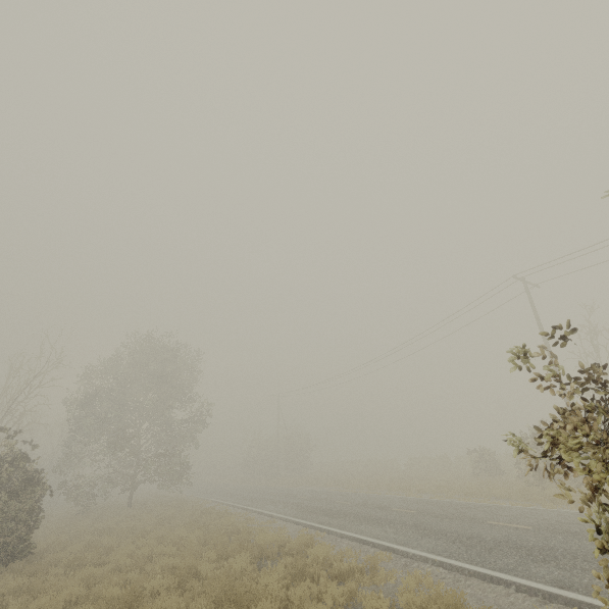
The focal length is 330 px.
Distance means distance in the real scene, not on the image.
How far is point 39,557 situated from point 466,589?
630 inches

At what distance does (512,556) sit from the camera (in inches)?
308

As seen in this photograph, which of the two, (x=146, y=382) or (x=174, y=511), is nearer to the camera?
(x=174, y=511)

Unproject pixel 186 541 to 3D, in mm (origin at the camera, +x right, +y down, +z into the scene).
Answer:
(-4338, 8784, 11901)

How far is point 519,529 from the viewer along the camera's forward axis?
9.67m

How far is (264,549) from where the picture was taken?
10.6m

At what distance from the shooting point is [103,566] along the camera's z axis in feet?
35.5

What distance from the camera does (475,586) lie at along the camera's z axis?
6.95 m

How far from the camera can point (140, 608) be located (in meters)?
7.34

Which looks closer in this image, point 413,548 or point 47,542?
point 413,548

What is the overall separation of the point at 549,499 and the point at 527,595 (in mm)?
10394

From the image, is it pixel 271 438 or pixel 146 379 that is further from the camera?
pixel 271 438

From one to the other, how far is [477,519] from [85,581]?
42.0 feet

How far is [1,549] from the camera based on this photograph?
11.9 metres

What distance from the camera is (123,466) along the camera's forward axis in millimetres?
29655

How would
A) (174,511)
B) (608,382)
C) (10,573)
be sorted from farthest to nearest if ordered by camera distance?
(174,511) → (10,573) → (608,382)

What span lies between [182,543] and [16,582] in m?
4.64

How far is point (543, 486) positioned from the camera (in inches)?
644

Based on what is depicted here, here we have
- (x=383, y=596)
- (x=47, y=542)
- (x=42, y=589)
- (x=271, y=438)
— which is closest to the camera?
(x=383, y=596)

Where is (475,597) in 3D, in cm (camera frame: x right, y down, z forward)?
(355, 610, 650)

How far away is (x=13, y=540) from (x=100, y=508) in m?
17.4
